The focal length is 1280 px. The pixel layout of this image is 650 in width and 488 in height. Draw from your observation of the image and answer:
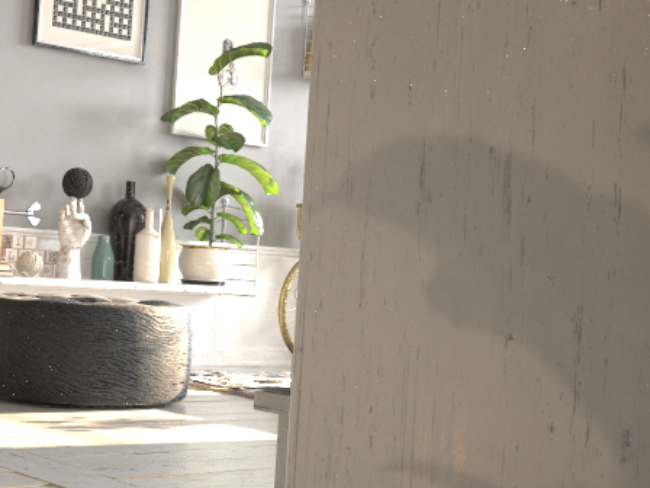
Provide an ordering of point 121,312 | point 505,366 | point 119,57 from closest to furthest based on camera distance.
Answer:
point 505,366, point 121,312, point 119,57

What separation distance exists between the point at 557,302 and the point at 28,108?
4783 mm

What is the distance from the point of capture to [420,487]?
114cm

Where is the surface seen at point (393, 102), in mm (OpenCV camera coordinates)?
(64, -131, 1194)

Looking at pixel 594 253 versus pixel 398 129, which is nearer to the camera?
pixel 594 253

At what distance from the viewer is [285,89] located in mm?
6536

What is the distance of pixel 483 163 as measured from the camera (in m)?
1.11

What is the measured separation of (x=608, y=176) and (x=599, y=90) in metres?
0.07

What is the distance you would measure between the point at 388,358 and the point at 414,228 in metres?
0.12

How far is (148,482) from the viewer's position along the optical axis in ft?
9.18

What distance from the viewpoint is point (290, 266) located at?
21.6ft

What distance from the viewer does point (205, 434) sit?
143 inches

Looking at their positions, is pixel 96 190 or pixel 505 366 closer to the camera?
pixel 505 366

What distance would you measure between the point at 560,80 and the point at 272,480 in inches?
79.7

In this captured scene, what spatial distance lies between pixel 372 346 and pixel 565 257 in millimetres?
232

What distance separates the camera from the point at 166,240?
5.76 metres

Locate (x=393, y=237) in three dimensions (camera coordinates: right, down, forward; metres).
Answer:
(0.06, -0.01, 1.18)

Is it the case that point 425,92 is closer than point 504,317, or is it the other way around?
point 504,317

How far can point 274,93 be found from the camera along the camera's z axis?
6.49 m

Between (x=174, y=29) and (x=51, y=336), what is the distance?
2.41 metres

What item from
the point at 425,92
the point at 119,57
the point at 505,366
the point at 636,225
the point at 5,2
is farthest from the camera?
the point at 119,57

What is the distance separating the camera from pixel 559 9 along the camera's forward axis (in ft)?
3.48

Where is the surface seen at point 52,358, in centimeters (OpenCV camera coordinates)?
(-86, 36, 404)
